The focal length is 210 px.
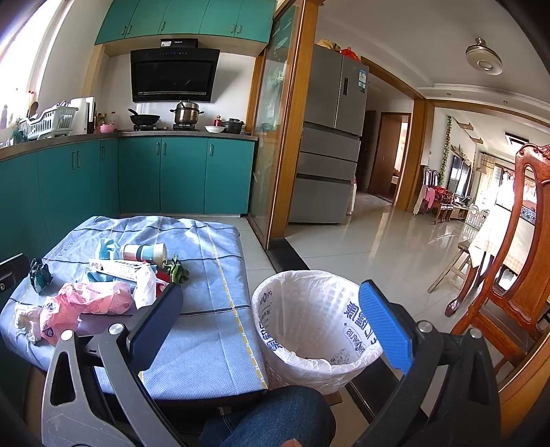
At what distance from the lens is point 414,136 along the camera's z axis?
3252mm

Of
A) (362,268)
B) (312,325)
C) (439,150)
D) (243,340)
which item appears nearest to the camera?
(243,340)

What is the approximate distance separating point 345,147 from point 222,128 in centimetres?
117.3

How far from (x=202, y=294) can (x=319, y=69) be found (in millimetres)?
1985

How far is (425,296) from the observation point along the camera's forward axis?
116.3 centimetres

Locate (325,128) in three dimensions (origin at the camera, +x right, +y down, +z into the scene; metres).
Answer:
(0.486, -0.872, 1.778)

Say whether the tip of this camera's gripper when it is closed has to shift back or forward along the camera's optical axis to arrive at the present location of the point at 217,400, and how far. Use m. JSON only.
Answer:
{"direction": "forward", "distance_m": 0.052}

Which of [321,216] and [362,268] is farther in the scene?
[321,216]

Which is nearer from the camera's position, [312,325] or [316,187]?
[312,325]

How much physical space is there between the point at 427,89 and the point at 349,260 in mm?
3667

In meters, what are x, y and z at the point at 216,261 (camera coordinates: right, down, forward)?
(-0.126, 0.087, 0.458)

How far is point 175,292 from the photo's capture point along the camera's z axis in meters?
0.100

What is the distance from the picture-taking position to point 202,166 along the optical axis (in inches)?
67.98

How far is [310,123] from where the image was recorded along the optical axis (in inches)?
67.84

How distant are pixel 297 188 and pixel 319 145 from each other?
44.7 cm

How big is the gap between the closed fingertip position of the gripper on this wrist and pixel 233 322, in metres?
0.222

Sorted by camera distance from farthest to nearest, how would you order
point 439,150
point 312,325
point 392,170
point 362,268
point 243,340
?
point 392,170 > point 439,150 > point 362,268 > point 312,325 > point 243,340

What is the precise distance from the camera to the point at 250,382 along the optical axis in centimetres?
20.9

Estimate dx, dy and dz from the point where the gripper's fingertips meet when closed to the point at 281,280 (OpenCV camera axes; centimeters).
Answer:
(1.9, 9.0, 32.7)

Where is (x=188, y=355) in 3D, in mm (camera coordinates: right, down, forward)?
(-113, 178, 228)

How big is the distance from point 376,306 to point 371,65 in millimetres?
3609

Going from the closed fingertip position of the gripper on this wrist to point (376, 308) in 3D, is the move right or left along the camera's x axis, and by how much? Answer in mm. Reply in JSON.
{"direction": "right", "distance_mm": 50}

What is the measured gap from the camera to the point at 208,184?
180.4cm

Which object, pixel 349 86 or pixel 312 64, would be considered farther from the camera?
pixel 349 86

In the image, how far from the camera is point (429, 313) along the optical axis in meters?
0.986

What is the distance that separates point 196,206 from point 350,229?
1614 millimetres

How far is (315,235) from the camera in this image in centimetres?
193.9
